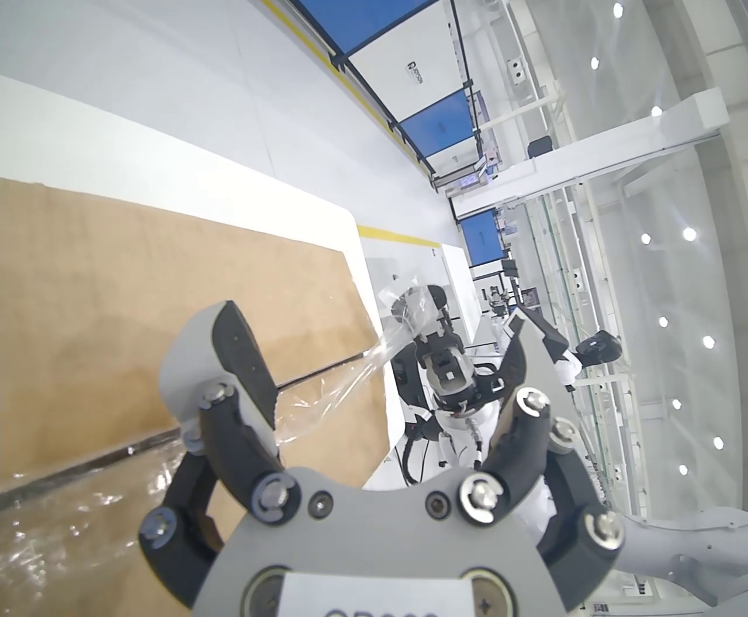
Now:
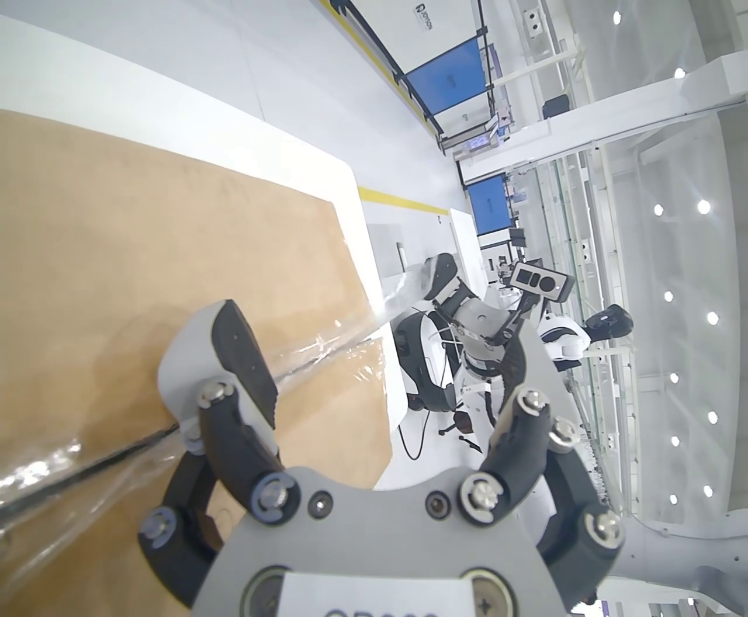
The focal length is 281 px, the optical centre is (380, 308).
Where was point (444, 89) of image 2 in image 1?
[435, 135]
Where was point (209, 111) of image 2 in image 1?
[241, 177]
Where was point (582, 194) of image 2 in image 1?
[570, 226]
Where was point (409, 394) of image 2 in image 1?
[407, 422]
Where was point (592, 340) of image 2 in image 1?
[584, 365]
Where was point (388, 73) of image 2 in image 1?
[383, 121]
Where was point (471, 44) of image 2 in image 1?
[459, 95]
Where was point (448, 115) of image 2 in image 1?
[439, 158]
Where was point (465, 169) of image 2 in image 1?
[457, 205]
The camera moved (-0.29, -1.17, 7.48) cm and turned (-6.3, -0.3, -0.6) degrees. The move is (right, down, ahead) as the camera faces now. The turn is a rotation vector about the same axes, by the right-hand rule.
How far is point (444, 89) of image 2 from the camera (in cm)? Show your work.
Same point in image 1: (435, 135)
Lens distortion: too large to triangulate
Depth by eye ≈ 381.4 cm
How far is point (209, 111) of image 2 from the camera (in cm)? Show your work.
Same point in image 1: (241, 177)
Lens distortion: too large to triangulate
Depth by eye ≈ 32.4 cm
